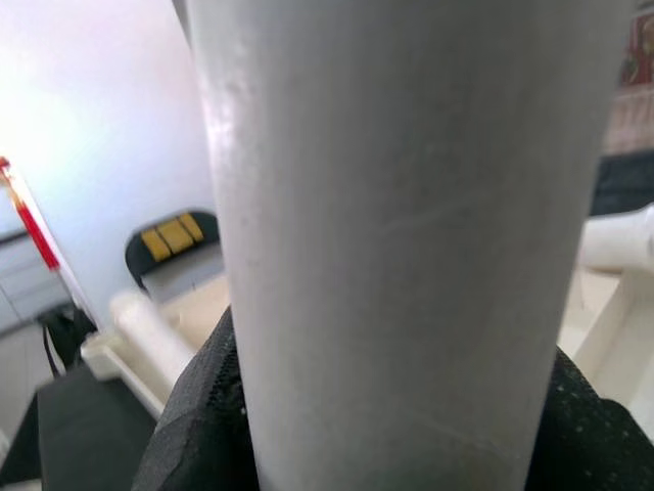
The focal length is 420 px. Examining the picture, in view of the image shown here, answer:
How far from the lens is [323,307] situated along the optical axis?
2.17 inches

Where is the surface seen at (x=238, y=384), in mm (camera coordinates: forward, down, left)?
(63, 22, 14)

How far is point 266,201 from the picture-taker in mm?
54

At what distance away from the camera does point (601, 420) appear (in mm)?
62

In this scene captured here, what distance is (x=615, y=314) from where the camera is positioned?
0.836ft

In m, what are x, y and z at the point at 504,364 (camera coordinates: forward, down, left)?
(0.057, 0.017, -0.025)

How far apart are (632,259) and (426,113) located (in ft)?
0.904

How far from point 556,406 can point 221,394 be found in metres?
0.052

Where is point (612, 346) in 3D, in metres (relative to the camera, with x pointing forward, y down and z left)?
(0.243, 0.062, -0.168)

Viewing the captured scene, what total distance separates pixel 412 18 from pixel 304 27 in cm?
1.2

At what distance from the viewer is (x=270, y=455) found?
5.9 centimetres

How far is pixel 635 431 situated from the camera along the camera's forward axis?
6.1 cm

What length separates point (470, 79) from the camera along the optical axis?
46 mm

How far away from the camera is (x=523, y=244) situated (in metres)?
0.052

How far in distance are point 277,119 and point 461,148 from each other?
0.022m

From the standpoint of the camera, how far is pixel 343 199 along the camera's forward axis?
0.168 ft

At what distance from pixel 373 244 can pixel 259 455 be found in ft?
0.119

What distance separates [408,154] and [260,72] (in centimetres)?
2.0
